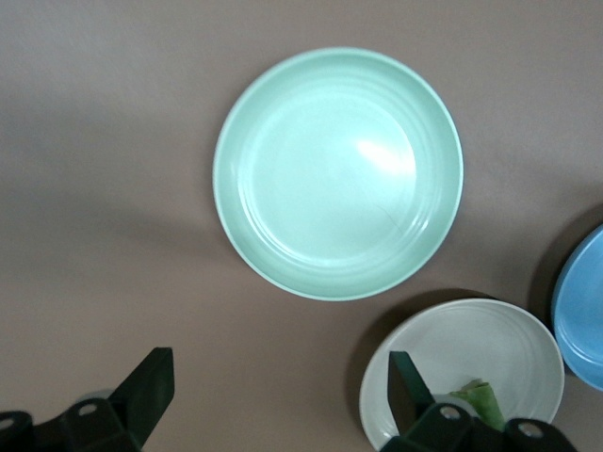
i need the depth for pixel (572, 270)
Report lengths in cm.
Depth: 31.9 cm.
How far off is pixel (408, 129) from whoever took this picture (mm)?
298 mm, roughly.
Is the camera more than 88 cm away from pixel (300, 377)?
no
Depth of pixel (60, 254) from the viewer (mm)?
It's roughly 315 mm from the lens.
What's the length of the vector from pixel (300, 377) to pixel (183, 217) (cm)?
Best guess: 19.0 cm.
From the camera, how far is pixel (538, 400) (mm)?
365 mm or so.
